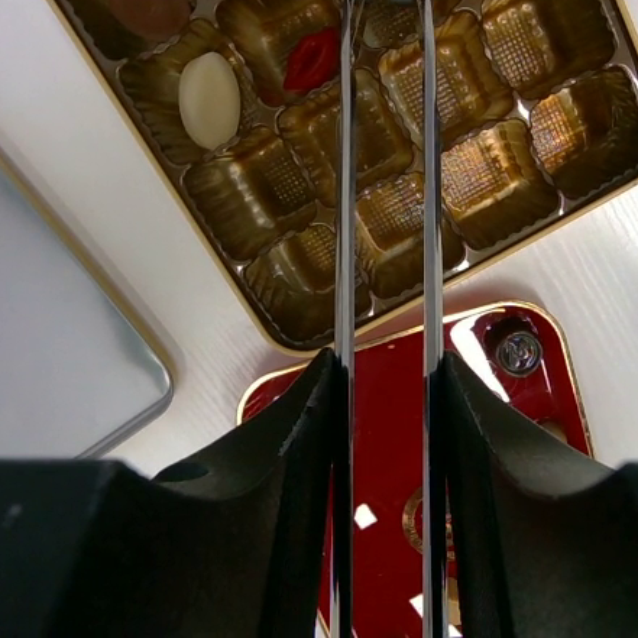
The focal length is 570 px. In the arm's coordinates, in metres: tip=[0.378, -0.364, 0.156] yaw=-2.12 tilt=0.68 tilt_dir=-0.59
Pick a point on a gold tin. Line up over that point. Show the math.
Gold tin: pixel (554, 123)
Going straight down, the gripper lands at: (382, 296)
Gap right in the picture ≈ 0.080 m
Gap up in the picture ≈ 0.072 m
Picture right, in the arm's axes = (cos(yaw), sin(yaw)) = (cos(-2.12), sin(-2.12)) = (-0.522, -0.853)
Picture up, in the arm's axes = (-sin(yaw), cos(yaw)) = (0.853, -0.522)
Move = gap right * picture right + gap up * picture up = 0.080 * (-0.522, -0.853) + 0.072 * (0.853, -0.522) = (0.020, -0.106) m
New position = tip + move = (0.378, -0.364) + (0.020, -0.106) = (0.398, -0.470) m
Length of the move = sqrt(0.020^2 + (-0.106)^2) = 0.108 m
Lined up before the move (within 0.02 m)? 0.108 >= 0.02, so no
